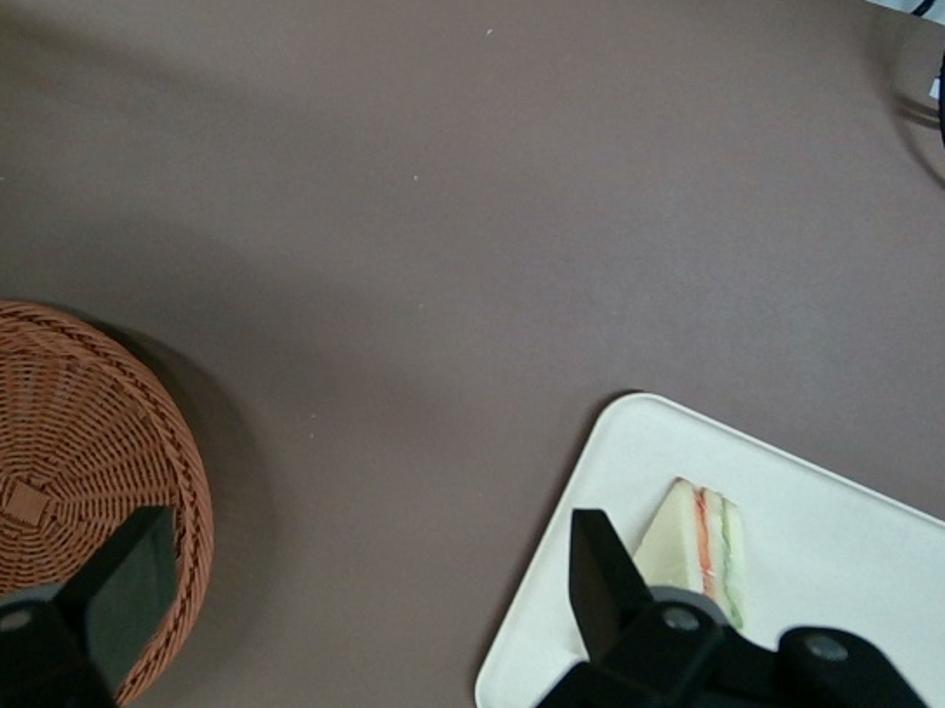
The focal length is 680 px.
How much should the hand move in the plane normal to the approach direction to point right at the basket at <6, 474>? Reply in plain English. The sideways and vertical offset from the gripper's axis to the basket at <6, 474> is 284 mm to the left and 121 mm down.
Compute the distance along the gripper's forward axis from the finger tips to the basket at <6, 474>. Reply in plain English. The fingertips would come level with the basket at <6, 474> after a forward move of 296 mm.
